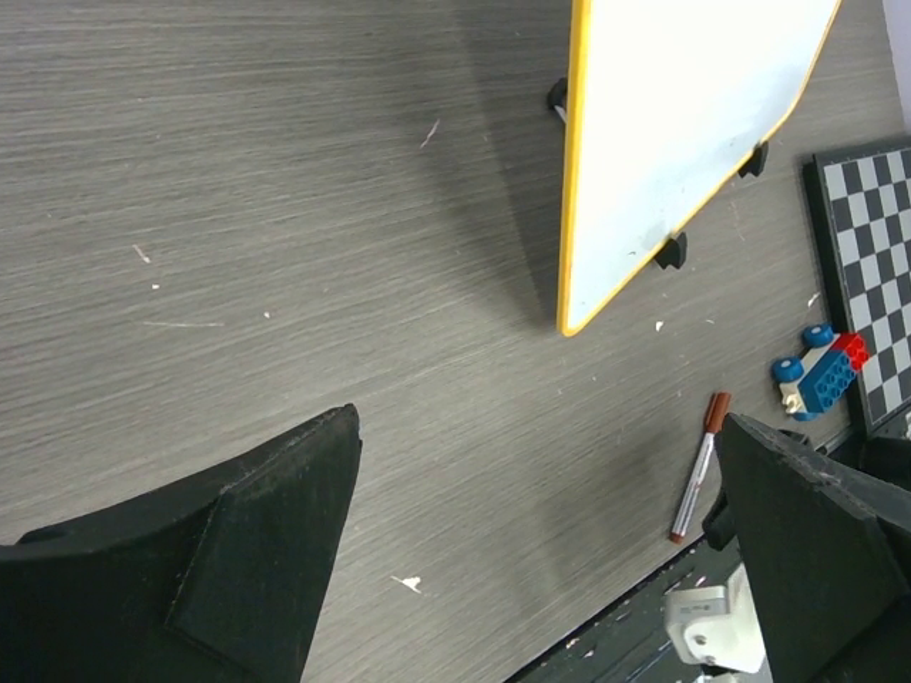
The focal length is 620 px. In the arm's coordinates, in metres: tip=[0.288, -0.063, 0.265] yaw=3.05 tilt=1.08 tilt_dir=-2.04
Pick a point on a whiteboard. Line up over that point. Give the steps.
Whiteboard: at (688, 70)
Spot straight below the gripper: (300, 408)
Gap right in the picture ~ 0.166 m
Gap up in the picture ~ 0.187 m
Picture right, in the arm's axes = (cos(yaw), sin(yaw)) = (cos(3.05), sin(3.05)) = (-0.996, 0.091)
Picture up, in the arm's axes = (-sin(yaw), cos(yaw)) = (-0.091, -0.996)
Move = gap right * picture right + gap up * picture up = 0.166 * (-0.996, 0.091) + 0.187 * (-0.091, -0.996) = (-0.182, -0.171) m
Goal = tip + move = (0.288, -0.063) + (-0.182, -0.171) = (0.106, -0.234) m
Distance to move = sqrt((-0.182)**2 + (-0.171)**2) = 0.250 m
Lined up to begin with (within 0.02 m)? 0.250 >= 0.02, so no
